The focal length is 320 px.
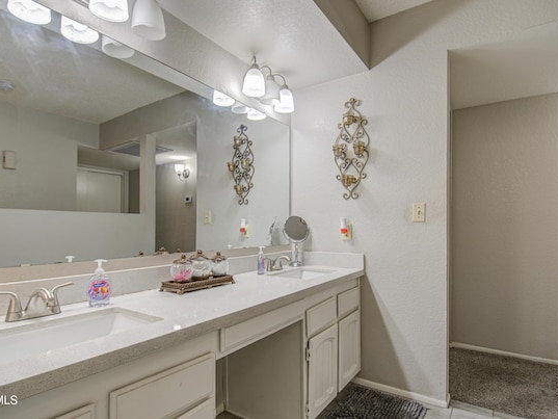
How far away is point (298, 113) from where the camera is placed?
2480 mm

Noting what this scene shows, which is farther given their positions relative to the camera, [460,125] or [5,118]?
[460,125]

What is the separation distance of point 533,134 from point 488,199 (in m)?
0.58

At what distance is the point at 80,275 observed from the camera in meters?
1.24

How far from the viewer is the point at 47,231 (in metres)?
1.19

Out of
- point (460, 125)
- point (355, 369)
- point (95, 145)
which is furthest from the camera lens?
point (460, 125)

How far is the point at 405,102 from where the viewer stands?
2.03 meters

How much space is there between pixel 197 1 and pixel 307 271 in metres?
1.68

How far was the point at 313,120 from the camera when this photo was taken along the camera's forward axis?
2.40 m

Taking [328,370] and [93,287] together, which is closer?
[93,287]

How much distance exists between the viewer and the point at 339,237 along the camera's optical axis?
7.46 ft

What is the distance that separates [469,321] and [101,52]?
10.5 feet

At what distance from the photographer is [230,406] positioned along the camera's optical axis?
183 centimetres

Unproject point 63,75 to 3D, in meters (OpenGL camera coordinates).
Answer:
(-0.82, 0.51, -1.24)

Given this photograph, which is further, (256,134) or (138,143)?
(256,134)

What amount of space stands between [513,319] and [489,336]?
232 mm

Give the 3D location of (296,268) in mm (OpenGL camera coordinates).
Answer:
(123, -410, -2232)

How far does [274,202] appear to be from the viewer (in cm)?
242

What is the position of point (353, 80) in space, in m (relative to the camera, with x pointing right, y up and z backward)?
(0.52, 0.89, -2.23)

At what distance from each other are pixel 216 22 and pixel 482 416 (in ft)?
8.45

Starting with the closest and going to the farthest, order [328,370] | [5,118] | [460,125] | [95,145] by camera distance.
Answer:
[5,118]
[95,145]
[328,370]
[460,125]

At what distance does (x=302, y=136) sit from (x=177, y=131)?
3.35 ft

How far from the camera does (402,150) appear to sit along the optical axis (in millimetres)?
2039
